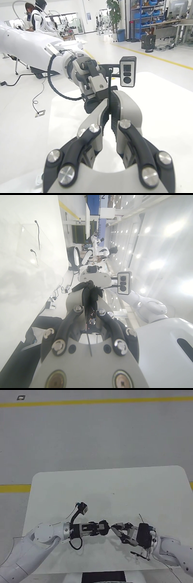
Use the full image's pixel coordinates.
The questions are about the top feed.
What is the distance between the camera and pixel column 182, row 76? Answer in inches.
69 in or so.
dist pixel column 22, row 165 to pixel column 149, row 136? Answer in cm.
About 125 cm apart.
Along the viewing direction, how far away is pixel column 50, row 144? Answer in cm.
It's roughly 35 cm from the lens.
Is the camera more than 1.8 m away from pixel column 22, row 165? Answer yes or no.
No.
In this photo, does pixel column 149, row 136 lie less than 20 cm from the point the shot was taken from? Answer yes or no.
No.
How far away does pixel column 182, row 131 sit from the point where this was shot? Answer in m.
It's about 0.29 m away.
